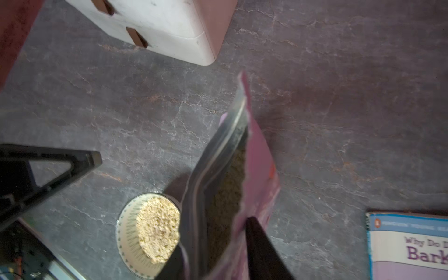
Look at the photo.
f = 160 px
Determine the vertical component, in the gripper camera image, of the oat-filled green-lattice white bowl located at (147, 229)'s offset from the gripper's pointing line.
In the gripper's frame, the oat-filled green-lattice white bowl located at (147, 229)'s up/down displacement from the approach line is 6 inches down.
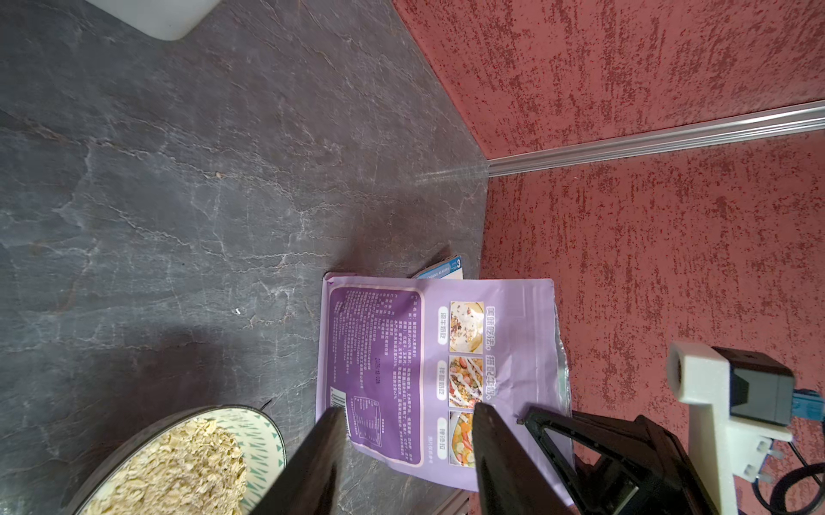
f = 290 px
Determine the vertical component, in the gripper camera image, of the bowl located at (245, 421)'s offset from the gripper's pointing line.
In the gripper's frame, the bowl located at (245, 421)'s up/down displacement from the approach line is 4 inches down.
